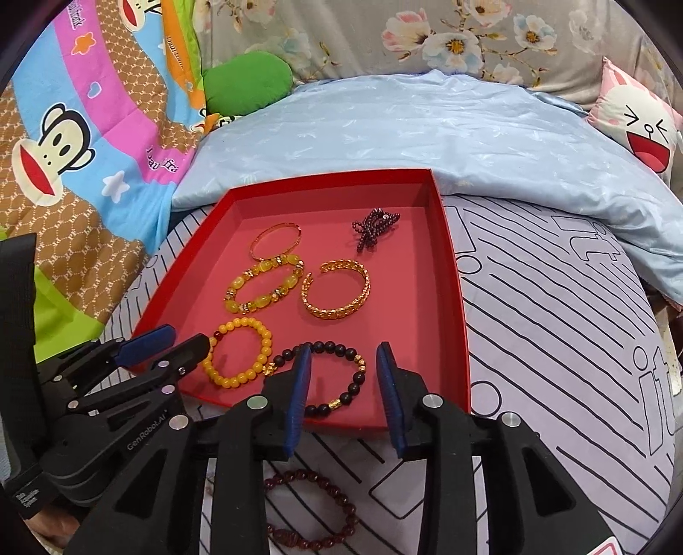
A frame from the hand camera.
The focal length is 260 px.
* **measured depth of the spot at (453,199):** 277mm
* **3D distance between the spot at (292,142) and the spot at (331,156):** 116mm
* **camera distance difference the spot at (292,142) vs the spot at (331,156):** 65mm
* **the spot at (224,284) z distance from camera:** 252mm
* **camera-to-spot at (360,276) distance:** 226mm
* **d(the spot at (154,113), the spot at (224,284)):** 521mm
